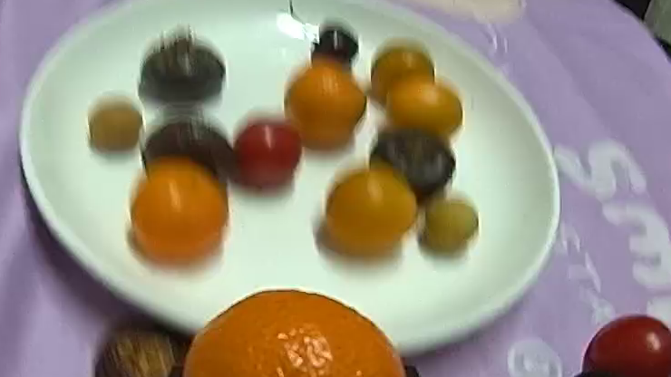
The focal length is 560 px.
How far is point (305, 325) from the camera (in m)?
0.10
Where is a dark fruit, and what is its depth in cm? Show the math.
Location: (424, 158)
Edges: (387, 131), (446, 184)
Size in the image = √((446 - 387)² + (184 - 131)²) = 79 px
Real size ≈ 3.7 cm
Distance = focal length · real size / size in the image = 560 · 3.7 / 79 = 26.2 cm
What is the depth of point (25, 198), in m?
0.22
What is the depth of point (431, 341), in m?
0.18
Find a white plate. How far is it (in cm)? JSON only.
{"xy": [424, 301], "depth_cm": 22.5}
